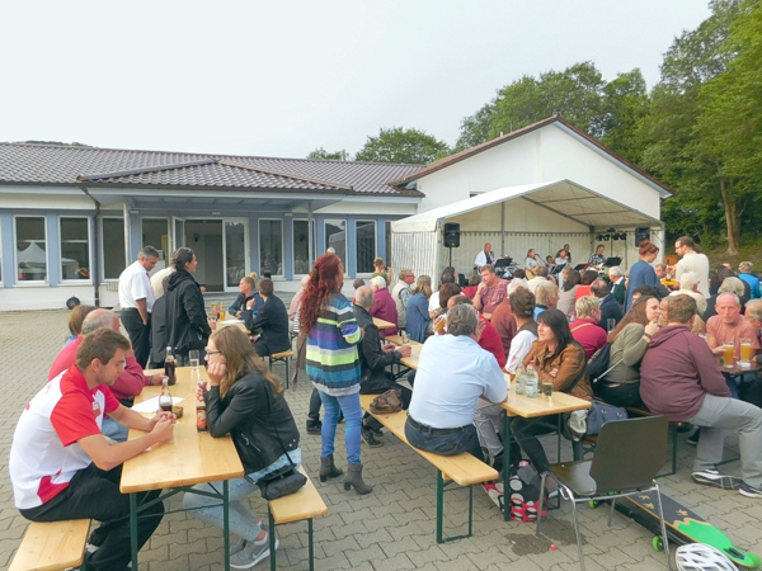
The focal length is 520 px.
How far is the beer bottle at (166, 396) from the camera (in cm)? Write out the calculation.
Edges: (165, 376), (165, 411)
True size ≈ 20.6 cm
Size in pixels = 411 - 376 = 35 px
Distance = focal length * true size / size in pixels = 520 * 20.6 / 35 = 306.1 cm
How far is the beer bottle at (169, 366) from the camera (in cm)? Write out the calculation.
Edges: (170, 346), (170, 385)
True size ≈ 29.3 cm
Size in pixels = 385 - 346 = 39 px
Distance = focal length * true size / size in pixels = 520 * 29.3 / 39 = 390.7 cm
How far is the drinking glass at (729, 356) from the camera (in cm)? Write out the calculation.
Edges: (728, 342), (728, 367)
True size ≈ 21.2 cm
Size in pixels = 367 - 342 = 25 px
Distance = focal length * true size / size in pixels = 520 * 21.2 / 25 = 441.0 cm
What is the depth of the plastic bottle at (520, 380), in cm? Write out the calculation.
Edges: (522, 362), (521, 394)
True size ≈ 22.5 cm
Size in pixels = sqrt((522 - 521)^2 + (394 - 362)^2) = 32 px
Distance = focal length * true size / size in pixels = 520 * 22.5 / 32 = 365.6 cm
